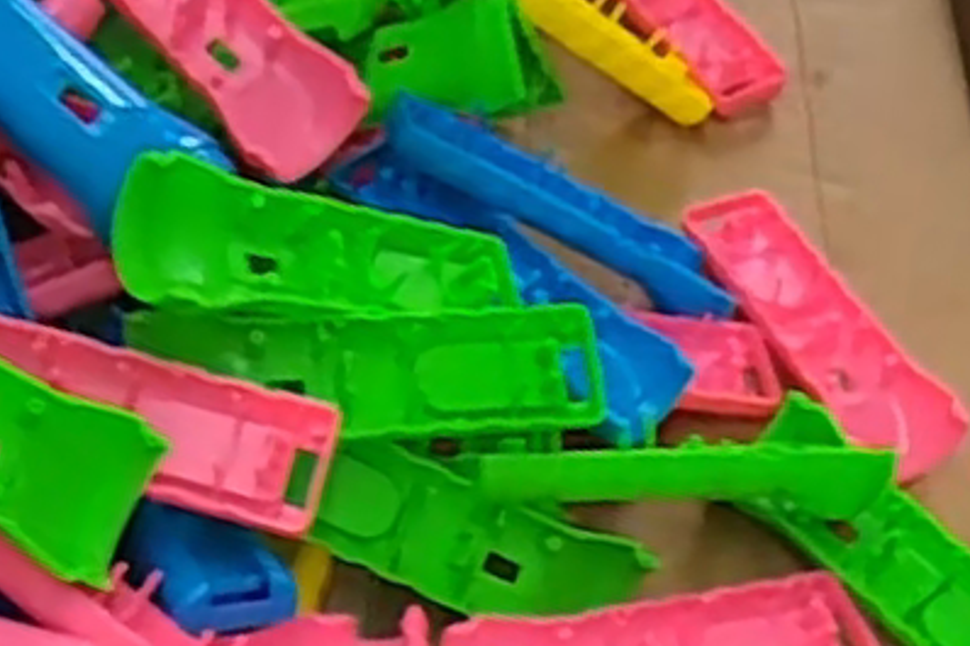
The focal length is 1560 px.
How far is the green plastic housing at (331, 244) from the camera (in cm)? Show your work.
Edge pixels: (109, 228), (505, 254)
Real size: about 13.2 cm
Apparent size = sqrt((505 - 109)^2 + (254 - 228)^2) = 397 px
Depth = focal length * real size / apparent size = 1560 * 13.2 / 397 = 51.9 cm
